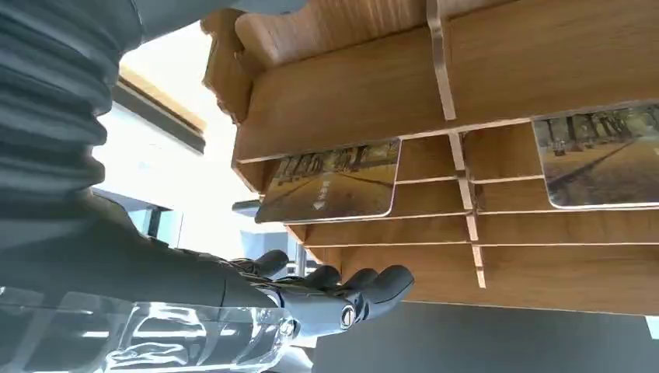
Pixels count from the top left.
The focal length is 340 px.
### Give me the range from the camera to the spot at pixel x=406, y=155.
15.5 cm

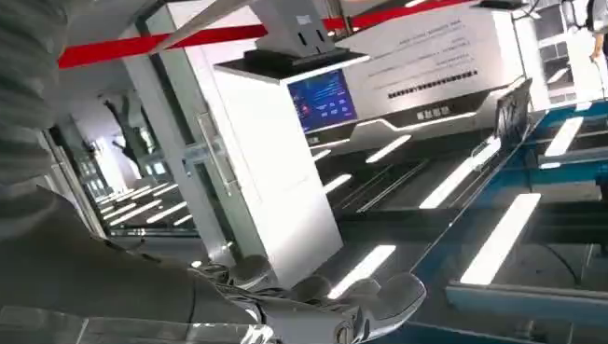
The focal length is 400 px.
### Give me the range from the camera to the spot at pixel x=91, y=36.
344.5 cm

